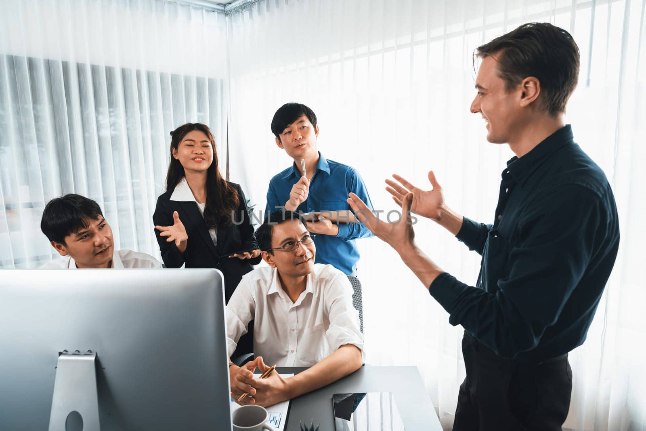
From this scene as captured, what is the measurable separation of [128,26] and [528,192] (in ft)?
10.7

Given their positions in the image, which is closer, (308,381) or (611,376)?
(308,381)

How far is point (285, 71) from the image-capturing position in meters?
3.34

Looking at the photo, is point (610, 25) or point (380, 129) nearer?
point (610, 25)

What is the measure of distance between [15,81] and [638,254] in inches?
148

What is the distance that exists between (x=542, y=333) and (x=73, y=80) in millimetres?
3335

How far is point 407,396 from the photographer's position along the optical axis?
1163 millimetres

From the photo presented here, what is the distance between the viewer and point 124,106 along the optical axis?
3.18m

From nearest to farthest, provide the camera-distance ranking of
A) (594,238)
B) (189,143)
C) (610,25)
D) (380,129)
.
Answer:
(594,238) → (610,25) → (189,143) → (380,129)

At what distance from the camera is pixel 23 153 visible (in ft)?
9.02

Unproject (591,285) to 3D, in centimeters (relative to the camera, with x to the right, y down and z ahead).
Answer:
(68, 18, 102)

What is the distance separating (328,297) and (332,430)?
66 cm

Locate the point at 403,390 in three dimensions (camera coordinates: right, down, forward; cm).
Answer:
(24, 52, 119)

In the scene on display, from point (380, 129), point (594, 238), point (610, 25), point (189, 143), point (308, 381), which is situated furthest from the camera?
point (380, 129)

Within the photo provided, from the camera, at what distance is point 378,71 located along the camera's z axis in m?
2.66

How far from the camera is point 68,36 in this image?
291 cm

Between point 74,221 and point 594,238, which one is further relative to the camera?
point 74,221

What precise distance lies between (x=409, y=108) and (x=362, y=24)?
740 mm

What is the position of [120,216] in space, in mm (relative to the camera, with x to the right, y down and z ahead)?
(-1624, 6, 3223)

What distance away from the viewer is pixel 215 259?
2.21 m

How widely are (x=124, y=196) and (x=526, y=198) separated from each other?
302cm

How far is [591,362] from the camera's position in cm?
196

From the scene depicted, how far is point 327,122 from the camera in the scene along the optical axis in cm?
300
